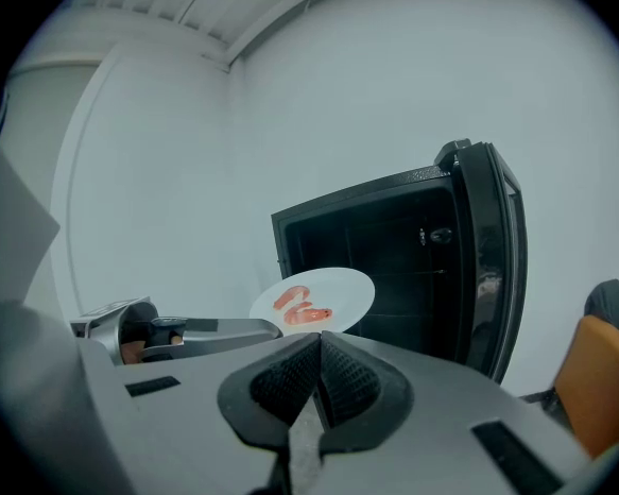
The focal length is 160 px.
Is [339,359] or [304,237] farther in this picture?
[304,237]

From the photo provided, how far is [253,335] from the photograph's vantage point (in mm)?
113

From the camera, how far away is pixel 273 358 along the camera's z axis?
0.224 ft

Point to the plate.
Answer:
[313, 296]

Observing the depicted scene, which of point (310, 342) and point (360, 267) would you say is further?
point (360, 267)

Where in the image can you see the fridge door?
(493, 259)

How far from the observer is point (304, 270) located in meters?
0.393

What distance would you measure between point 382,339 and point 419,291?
252 mm

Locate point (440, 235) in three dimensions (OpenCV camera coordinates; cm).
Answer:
(21.7, -2.1, 22.0)

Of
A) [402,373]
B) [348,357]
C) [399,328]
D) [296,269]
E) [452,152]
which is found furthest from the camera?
[399,328]

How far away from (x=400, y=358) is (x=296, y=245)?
336mm

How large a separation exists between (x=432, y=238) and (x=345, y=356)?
262 millimetres

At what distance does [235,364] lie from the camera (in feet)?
0.192

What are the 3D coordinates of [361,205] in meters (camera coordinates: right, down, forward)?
(0.088, -0.072, 0.261)

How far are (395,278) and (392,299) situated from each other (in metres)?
0.077

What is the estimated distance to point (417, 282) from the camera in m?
0.462

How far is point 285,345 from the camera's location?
8.0 centimetres

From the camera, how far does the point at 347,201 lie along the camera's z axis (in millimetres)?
271

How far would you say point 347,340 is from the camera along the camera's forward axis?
0.085 metres

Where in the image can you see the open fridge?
(403, 266)
